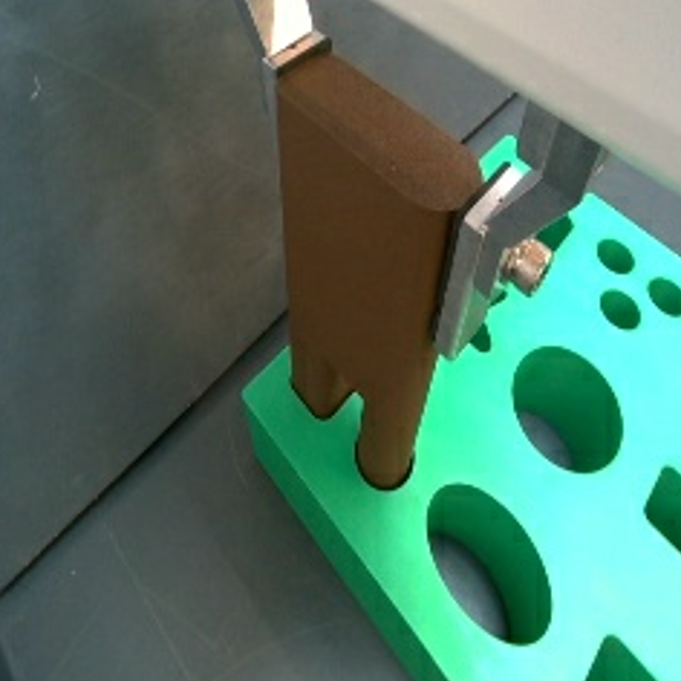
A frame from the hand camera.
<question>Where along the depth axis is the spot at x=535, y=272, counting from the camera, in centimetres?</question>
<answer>Roughly 11 cm.</answer>
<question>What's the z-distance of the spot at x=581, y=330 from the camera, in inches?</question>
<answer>Roughly 9 in.</answer>
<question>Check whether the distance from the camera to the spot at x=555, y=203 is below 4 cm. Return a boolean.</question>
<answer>False</answer>
